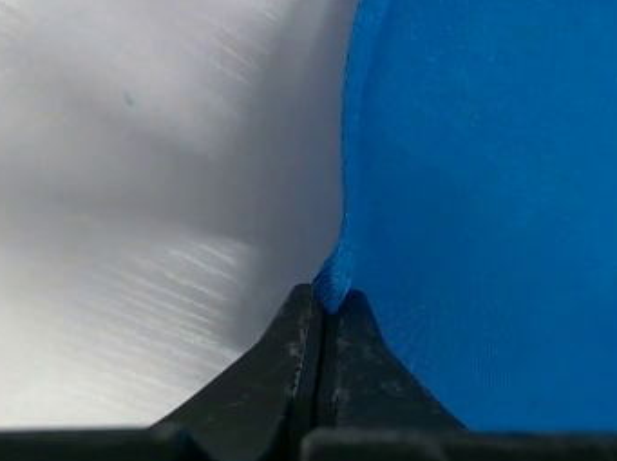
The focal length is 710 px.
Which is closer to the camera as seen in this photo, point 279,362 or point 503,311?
point 279,362

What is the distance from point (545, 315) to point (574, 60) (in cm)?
7.4

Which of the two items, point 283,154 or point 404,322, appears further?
point 404,322

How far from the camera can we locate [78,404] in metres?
0.174

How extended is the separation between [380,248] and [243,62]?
56 mm

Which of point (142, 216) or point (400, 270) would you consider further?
point (400, 270)

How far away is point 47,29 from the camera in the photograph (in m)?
0.127

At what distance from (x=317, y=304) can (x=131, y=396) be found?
0.071 metres

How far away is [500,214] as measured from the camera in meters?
0.170

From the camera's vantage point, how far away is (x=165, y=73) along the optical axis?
13.5 centimetres

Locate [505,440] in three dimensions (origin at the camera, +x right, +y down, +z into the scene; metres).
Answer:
(0.009, 0.010, 0.033)

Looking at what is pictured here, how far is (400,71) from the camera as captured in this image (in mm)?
144

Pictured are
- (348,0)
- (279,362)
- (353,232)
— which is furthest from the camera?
(353,232)

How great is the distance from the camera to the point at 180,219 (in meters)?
0.153

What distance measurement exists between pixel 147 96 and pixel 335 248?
5.1 centimetres

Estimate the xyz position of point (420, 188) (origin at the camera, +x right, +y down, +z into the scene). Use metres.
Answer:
(0.026, -0.010, 0.161)

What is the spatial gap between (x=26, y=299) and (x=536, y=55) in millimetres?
121

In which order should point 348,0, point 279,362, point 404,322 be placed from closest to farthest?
point 279,362 < point 348,0 < point 404,322

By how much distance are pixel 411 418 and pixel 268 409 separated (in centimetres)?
1.7

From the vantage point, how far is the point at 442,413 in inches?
3.13

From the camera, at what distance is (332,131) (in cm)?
14.9

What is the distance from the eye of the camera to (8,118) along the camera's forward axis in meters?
0.134

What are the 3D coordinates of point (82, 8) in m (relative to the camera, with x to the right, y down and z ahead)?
(-0.039, -0.039, 0.126)
